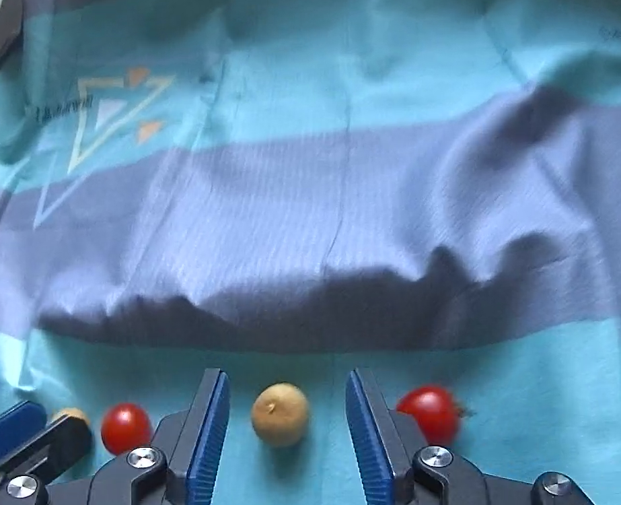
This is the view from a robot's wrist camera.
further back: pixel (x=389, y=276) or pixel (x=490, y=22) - Pixel (x=490, y=22)
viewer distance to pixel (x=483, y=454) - 142 mm
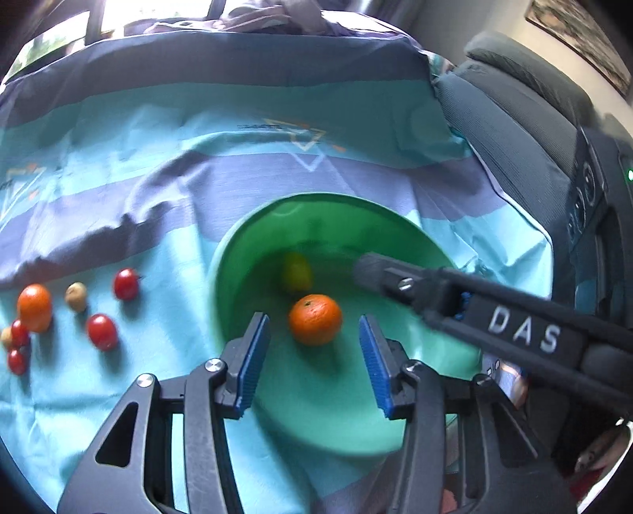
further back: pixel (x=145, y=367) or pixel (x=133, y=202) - Pixel (x=133, y=202)
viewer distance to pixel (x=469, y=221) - 455 mm
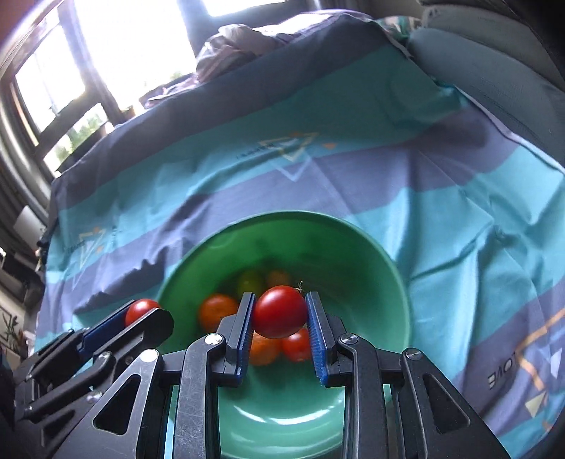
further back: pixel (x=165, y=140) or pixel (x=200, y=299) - Pixel (x=165, y=140)
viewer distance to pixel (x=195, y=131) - 480 mm
